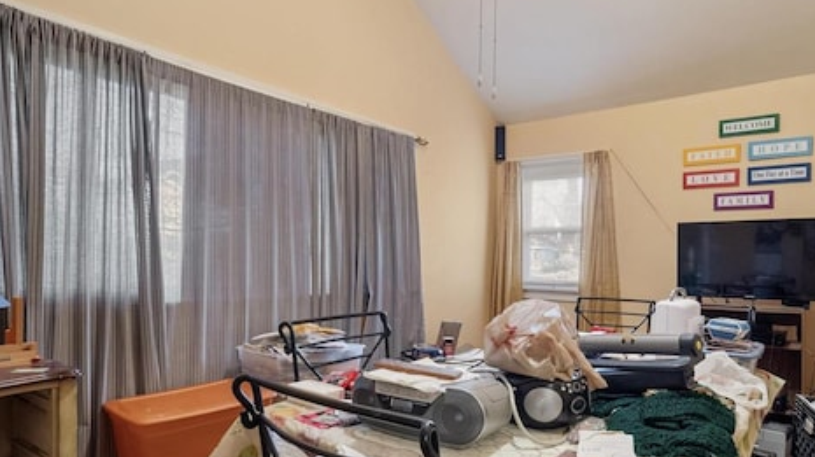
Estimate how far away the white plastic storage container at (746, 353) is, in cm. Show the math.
Edges: (724, 349), (764, 349)
True size ≈ 15.1 cm
Size in pixels = 764 - 724 = 40 px
Focal length ≈ 500 px
Depth = focal length × true size / size in pixels = 500 × 15.1 / 40 = 188.8 cm
